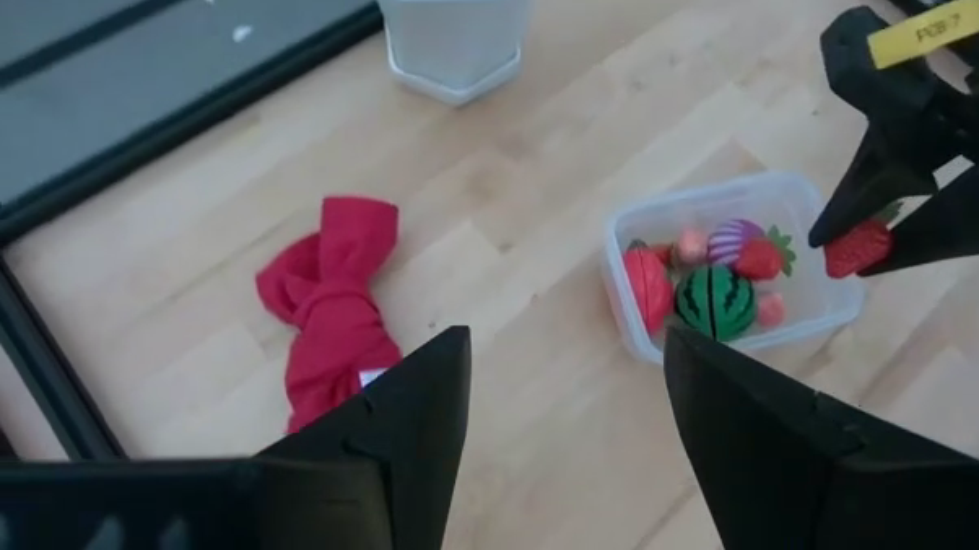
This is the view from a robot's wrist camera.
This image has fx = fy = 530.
> How far should I advance the hand so its fingertips are level with the purple ball? (in inches)
About 12.7 inches.
> Teleop check — nudging the hand 10 inches forward, would it still be short of the strawberry seen at (862, 248)? (yes/no)
no
> Compute the distance along the gripper's forward axis from the finger tips to the red cloth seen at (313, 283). (in inches)
It's 10.2 inches.
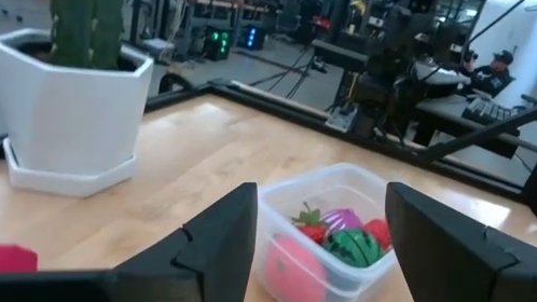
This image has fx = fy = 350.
> How far should I advance the hand so its fingertips are level with the purple ball? (in inches)
About 9.1 inches.
> Teleop check — nudging the hand 3 inches forward, would it still be short of the strawberry seen at (317, 227)? (yes/no)
yes
> Compute the distance along the gripper's forward axis from the finger tips to the red oval fruit seen at (295, 286). (in inches)
It's 5.1 inches.
